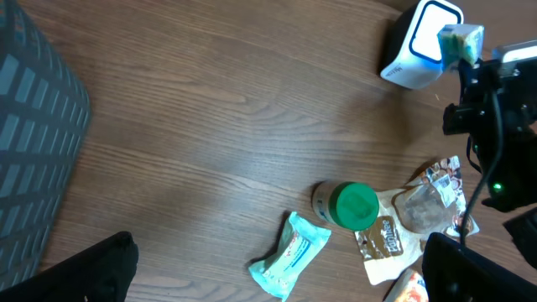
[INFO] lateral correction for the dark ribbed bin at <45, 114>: left
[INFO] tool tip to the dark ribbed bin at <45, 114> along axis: 16.9 centimeters
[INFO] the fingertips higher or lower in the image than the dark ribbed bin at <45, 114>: lower
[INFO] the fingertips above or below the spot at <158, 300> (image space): above
